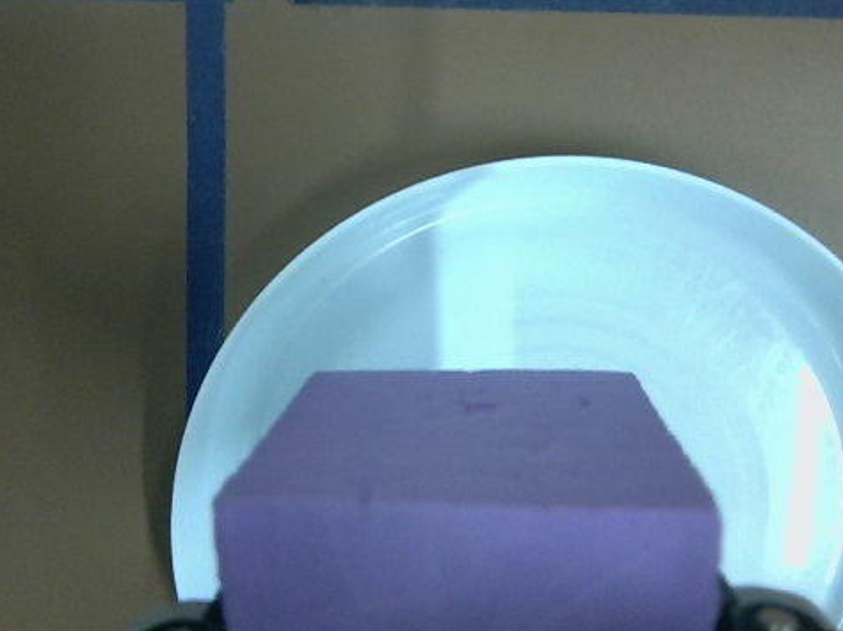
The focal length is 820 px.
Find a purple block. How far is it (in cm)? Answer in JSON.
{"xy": [422, 518], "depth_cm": 10.8}
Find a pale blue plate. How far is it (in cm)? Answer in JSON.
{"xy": [561, 260], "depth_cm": 20.8}
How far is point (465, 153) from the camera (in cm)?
21.0
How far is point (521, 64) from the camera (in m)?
0.207
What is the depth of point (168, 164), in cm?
21.2
